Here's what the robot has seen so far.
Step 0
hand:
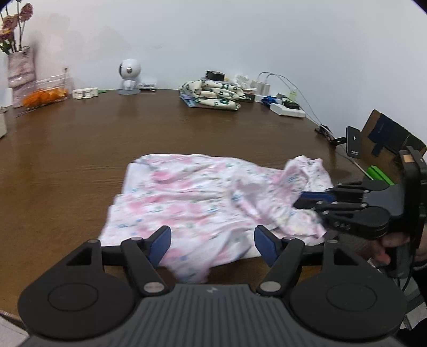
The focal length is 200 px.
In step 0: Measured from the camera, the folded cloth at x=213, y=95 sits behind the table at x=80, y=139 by 22.2 centimeters.
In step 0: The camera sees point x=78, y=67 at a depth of 56.5 centimeters.
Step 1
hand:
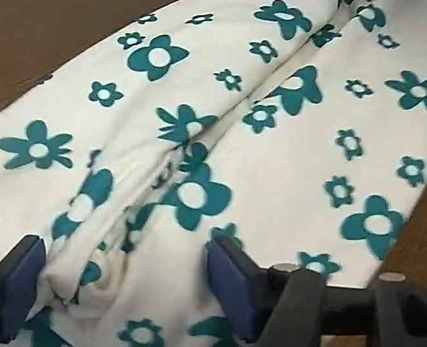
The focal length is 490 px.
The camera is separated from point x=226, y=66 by 21.2 centimeters.
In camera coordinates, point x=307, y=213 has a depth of 17.6 centimeters.
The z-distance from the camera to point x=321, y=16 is 25.1 centimeters.
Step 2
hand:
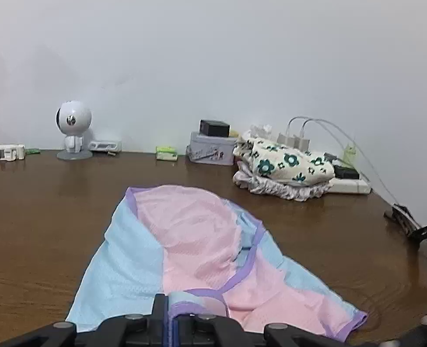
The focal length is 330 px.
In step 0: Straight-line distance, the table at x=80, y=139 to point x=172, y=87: 50.6 centimeters.
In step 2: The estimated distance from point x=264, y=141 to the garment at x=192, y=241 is 30.9 centimeters.
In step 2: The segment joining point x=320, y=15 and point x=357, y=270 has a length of 68.6 centimeters.
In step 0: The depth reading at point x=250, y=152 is 39.4 centimeters.
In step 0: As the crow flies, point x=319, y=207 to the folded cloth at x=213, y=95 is 45.6 centimeters.
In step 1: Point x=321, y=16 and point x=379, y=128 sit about 7.8 centimeters from each other.
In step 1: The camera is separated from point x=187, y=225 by 16.8 centimeters.
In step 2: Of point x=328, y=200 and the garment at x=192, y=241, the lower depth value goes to the garment at x=192, y=241.
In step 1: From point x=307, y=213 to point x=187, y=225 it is 4.4 centimeters.
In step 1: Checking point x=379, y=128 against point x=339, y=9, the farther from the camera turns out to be point x=339, y=9.
